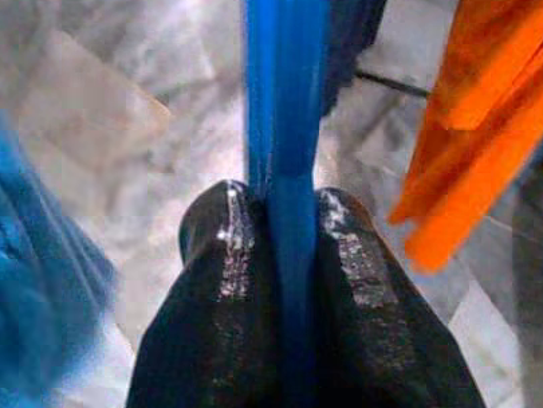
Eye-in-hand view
Are the camera and pixel (507, 77) separated by more than 29 centimetres? -> Yes
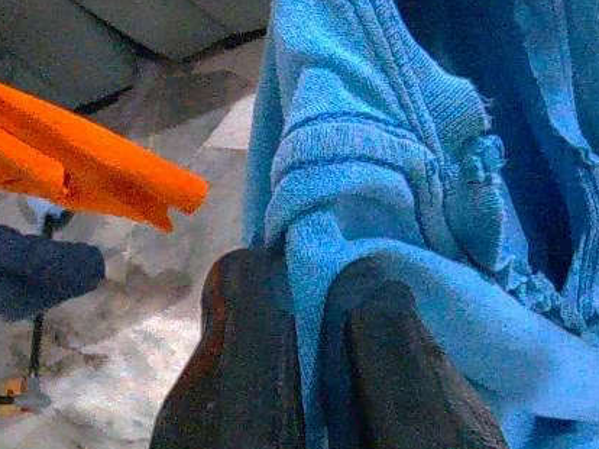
Are the camera and pixel (295, 26) separated by more than 4.9 centimetres? -> Yes
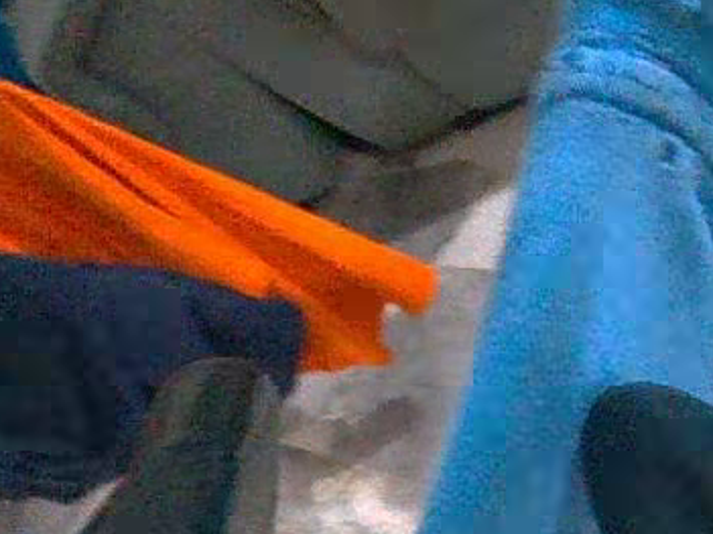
Are the camera and pixel (415, 17) separated by more than 220 centimetres? -> No
